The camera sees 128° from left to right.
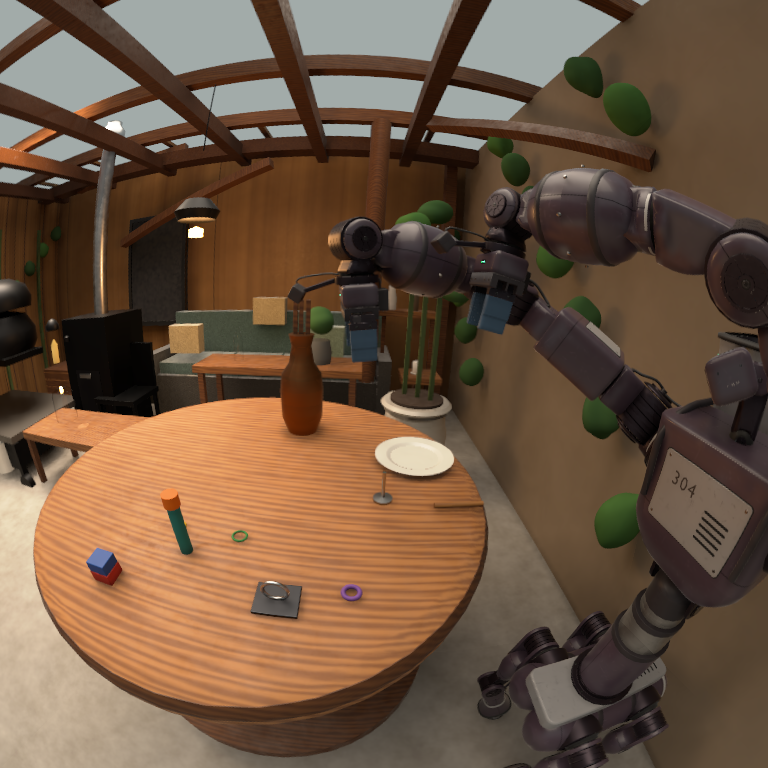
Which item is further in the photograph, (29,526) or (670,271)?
(29,526)

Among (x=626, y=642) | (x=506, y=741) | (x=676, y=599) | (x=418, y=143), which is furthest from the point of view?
(x=418, y=143)

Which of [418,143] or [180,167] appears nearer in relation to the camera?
[418,143]

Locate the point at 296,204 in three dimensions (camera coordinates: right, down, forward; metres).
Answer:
(-1.002, -2.055, 3.484)

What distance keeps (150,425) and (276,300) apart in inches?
96.50

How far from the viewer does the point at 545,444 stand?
1897mm

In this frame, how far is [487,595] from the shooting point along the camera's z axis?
149.5 centimetres

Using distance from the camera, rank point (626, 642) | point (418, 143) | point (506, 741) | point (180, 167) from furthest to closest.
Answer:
point (180, 167)
point (418, 143)
point (506, 741)
point (626, 642)

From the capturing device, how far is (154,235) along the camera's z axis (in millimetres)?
3288

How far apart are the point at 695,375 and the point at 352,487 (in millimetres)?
1204

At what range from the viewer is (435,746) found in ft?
2.412

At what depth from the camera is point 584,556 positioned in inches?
53.39

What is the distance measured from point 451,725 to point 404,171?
4561mm

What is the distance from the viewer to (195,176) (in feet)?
10.644

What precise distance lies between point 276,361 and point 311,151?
2228 mm

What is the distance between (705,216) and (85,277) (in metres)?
5.783

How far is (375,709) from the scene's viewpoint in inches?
31.92

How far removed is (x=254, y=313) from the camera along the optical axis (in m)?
3.392

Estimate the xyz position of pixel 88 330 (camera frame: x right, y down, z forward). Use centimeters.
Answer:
(-259.2, -46.9, 220.8)

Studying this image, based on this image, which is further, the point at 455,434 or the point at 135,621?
the point at 455,434

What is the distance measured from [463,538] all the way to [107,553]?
0.796 meters

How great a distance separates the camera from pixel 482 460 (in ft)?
9.510

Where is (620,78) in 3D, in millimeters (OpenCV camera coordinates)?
(1122, -1449, 879)
